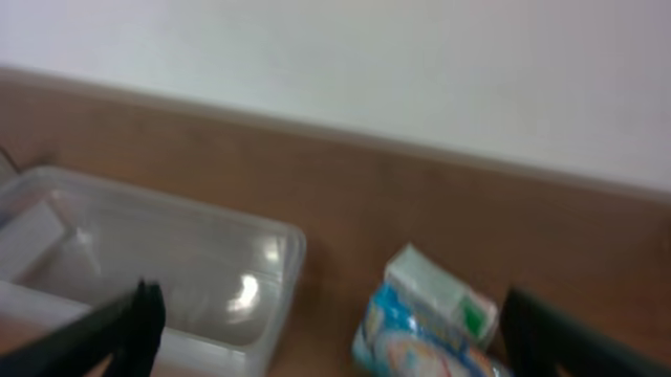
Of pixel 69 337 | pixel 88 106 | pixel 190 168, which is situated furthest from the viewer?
pixel 88 106

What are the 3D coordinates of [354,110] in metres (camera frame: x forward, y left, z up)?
(0.589, -0.039, 0.133)

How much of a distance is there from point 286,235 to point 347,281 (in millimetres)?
100

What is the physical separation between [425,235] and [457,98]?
0.230m

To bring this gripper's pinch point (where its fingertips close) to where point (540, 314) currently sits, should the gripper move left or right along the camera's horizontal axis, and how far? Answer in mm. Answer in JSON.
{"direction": "right", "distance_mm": 48}

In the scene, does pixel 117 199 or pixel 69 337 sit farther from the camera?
pixel 117 199

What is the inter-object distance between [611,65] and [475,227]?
11.23 inches

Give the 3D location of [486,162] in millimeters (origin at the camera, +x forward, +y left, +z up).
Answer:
(576, -263, 41)

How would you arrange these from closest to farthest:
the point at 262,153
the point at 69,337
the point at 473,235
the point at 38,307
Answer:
the point at 69,337 < the point at 38,307 < the point at 473,235 < the point at 262,153

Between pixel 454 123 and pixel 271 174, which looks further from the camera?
pixel 454 123

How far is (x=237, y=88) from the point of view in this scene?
61.4cm

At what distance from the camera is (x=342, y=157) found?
0.555 metres

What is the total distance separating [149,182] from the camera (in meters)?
0.484

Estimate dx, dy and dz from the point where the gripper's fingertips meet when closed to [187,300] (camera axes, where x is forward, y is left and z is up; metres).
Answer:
(0.273, 0.158, -0.088)

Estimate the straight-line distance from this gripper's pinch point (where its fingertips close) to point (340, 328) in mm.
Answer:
290

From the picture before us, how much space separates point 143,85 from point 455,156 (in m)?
0.598

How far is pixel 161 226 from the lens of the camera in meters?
0.424

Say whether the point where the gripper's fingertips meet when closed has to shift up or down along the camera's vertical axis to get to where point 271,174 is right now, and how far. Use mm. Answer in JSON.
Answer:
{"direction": "up", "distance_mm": 54}

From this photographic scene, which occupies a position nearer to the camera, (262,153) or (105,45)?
(262,153)

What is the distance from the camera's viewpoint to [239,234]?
416 mm

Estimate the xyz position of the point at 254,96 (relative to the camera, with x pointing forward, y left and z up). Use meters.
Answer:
(0.616, 0.142, 0.164)

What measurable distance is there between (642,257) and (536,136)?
0.715 feet

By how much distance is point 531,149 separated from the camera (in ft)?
1.841

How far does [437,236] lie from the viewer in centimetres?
45.7

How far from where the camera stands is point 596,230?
485mm

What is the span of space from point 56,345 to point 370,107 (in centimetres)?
55.5

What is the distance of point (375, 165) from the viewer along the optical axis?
547 millimetres
